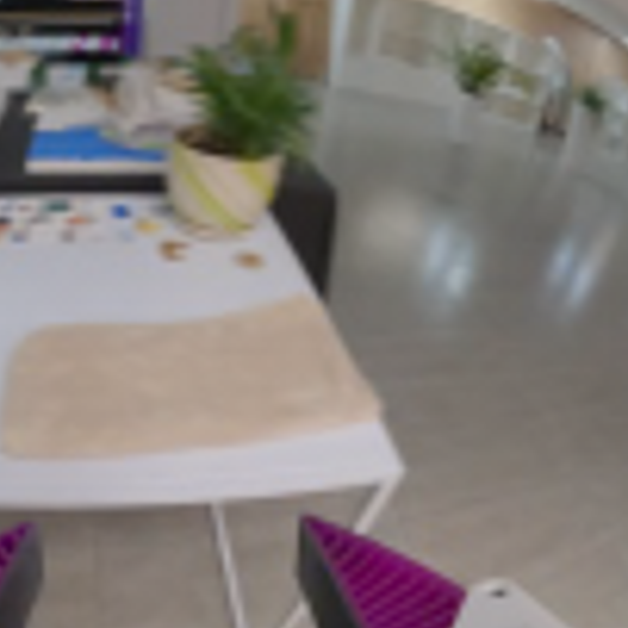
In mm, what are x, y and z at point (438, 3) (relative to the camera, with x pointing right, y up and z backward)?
(1774, 3761, -5831)

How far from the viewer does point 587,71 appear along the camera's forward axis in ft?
22.434

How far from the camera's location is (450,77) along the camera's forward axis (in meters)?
6.236

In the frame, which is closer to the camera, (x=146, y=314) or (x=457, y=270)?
(x=146, y=314)

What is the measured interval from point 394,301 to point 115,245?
1.810m

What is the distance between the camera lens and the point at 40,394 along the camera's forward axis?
1.606ft

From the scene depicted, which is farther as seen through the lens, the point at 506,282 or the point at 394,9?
the point at 394,9

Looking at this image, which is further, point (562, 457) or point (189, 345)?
point (562, 457)

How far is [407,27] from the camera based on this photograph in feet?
18.973

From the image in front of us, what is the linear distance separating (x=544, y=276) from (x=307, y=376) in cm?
291.8

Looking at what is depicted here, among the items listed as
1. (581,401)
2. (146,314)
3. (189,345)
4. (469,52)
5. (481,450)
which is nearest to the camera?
(189,345)

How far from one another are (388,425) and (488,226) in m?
2.160

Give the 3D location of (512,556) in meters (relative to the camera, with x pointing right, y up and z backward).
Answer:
(0.646, -0.707, -1.453)

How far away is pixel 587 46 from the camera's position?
6.613m

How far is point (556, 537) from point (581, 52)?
7.583 metres

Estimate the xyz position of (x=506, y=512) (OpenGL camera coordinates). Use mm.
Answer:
(652, -615, -1589)

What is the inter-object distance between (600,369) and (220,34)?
325.9 centimetres

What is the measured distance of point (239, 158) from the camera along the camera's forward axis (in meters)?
0.778

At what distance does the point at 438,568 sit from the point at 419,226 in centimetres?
221.5

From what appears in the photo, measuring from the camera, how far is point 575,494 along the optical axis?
1.725m

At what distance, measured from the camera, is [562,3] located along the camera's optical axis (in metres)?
5.809

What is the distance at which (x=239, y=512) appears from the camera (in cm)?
134.9

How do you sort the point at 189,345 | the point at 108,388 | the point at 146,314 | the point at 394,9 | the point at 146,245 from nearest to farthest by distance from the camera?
the point at 108,388 → the point at 189,345 → the point at 146,314 → the point at 146,245 → the point at 394,9
